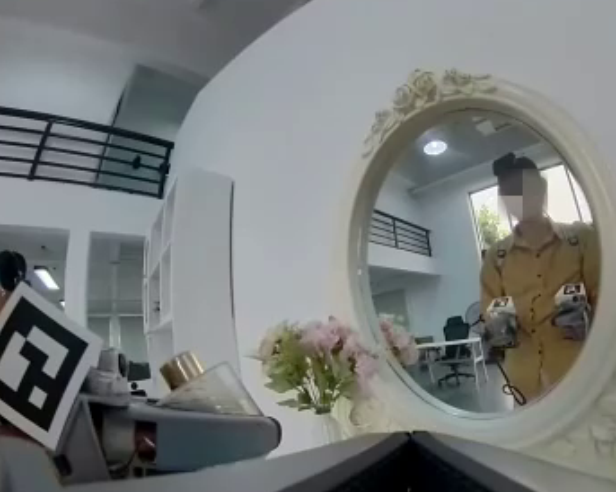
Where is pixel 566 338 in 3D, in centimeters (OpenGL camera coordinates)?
(33.9, -11.6, -23.6)

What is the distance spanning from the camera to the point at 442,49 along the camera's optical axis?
47.7cm

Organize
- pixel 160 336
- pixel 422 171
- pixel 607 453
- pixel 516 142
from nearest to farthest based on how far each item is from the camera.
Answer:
pixel 607 453 < pixel 516 142 < pixel 422 171 < pixel 160 336

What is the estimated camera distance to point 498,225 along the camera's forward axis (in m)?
0.367

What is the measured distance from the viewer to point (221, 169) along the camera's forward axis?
1573mm

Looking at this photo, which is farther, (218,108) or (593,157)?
(218,108)

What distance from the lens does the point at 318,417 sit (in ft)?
1.518

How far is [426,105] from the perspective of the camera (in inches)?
18.17

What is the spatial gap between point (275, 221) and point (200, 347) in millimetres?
565

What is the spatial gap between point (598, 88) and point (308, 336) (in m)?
0.640

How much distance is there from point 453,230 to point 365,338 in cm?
26.6

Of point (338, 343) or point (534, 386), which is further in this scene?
point (338, 343)

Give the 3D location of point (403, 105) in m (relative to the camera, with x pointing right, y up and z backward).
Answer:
(0.166, 0.282, -0.494)

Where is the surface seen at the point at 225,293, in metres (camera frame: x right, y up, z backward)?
(-0.349, -0.189, -1.175)

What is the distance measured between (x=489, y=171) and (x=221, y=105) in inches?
79.46

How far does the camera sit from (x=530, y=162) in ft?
1.069

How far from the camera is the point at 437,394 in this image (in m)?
0.403

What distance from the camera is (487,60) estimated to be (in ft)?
1.273

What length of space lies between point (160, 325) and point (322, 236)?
1.011 meters

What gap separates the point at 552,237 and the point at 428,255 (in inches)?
8.95

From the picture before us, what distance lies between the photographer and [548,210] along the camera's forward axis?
294mm

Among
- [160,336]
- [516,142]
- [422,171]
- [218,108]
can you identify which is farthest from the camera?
[218,108]

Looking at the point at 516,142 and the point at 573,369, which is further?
the point at 516,142
